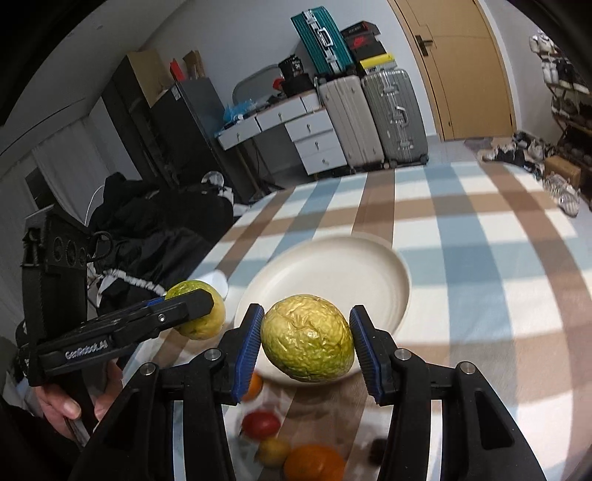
How far from the camera would you say point (133, 175) is? (Unit: metres)
Answer: approx. 2.23 meters
Compare the depth of point (206, 353) and point (192, 94). Which is farther?
Answer: point (192, 94)
please estimate depth for point (308, 226)
(Unit: metres)
Answer: approx. 0.40 meters
what depth is point (460, 202) at
(Unit: metres)
Answer: approx. 0.29 meters
